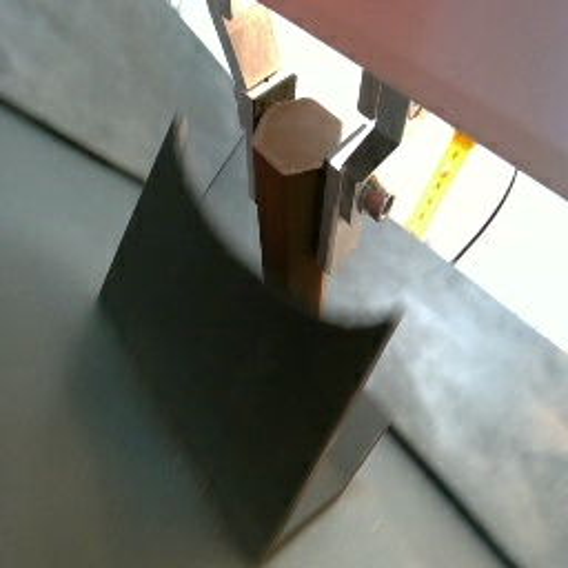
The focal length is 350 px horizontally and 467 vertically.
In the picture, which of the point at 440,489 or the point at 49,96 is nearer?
the point at 440,489

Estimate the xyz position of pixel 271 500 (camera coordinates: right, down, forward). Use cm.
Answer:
(-0.2, 5.1, 11.1)

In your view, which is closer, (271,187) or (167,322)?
(271,187)

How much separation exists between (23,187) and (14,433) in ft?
0.50

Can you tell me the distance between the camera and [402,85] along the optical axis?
0.07m

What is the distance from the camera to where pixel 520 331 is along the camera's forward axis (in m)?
0.37

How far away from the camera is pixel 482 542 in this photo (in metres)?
0.26

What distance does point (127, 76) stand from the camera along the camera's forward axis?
381mm

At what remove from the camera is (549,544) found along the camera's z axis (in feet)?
0.84

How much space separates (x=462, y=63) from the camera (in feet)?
0.20

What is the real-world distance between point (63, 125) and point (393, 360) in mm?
353

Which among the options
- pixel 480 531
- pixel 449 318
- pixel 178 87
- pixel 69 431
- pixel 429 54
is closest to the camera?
pixel 429 54

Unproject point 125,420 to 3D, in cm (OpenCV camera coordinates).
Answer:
(-5.3, 3.5, 12.0)

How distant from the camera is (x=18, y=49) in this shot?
28.9cm

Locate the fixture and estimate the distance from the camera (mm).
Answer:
(234, 389), 123 mm

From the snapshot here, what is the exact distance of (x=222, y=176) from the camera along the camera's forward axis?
50.5 centimetres

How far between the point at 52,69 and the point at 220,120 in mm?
244

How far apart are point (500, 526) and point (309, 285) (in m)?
0.24
